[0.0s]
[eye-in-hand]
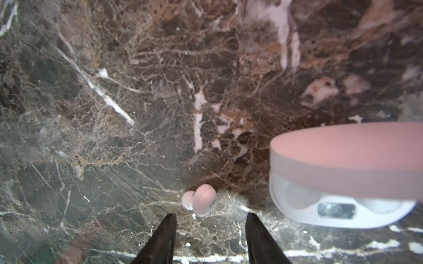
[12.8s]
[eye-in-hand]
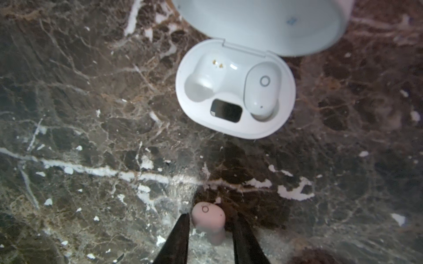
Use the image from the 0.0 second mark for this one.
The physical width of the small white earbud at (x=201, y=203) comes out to 22 mm.
